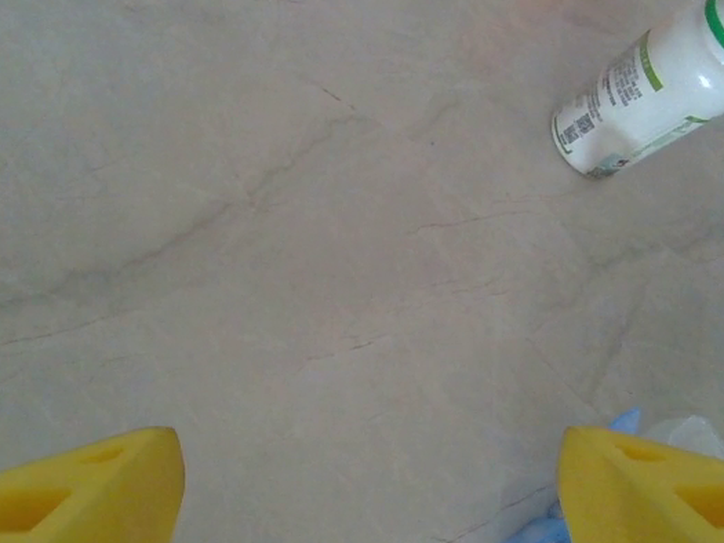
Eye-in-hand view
Q1. Compared with the point at (x=137, y=525), is the point at (x=382, y=427) closer to the camera?
A1. No

Q2. ok so the point at (x=595, y=477) and the point at (x=240, y=535), which one is further away from the camera in this shot
A2. point at (x=240, y=535)

Q3. Distance between the point at (x=713, y=115) and the point at (x=137, y=525) please
(in cm) Digits only.
A3. 26.3

Q4. Check: the point at (x=595, y=488) nearer than 3 cm to camera?
A4. No

Q5. Find the distance between the point at (x=334, y=72) and the point at (x=595, y=477). (in cm) Digits only.
A5. 21.7

Q6. Please tell me the depth of the point at (x=334, y=72) as seen from the camera. (in cm) Digits only.
A6. 25.1

